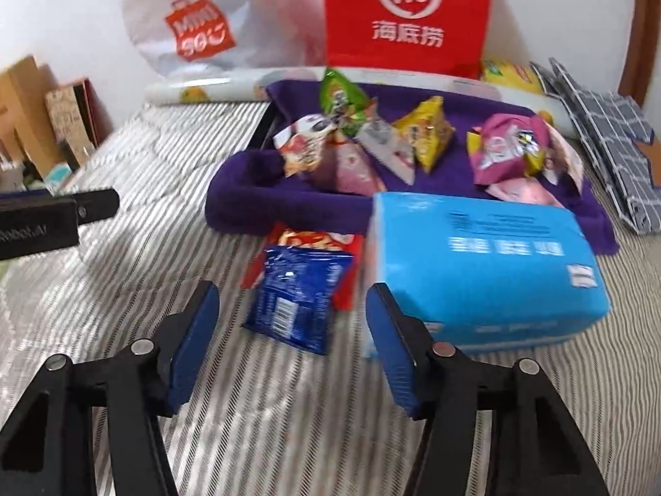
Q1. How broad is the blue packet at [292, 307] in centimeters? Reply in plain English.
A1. Roughly 4cm.

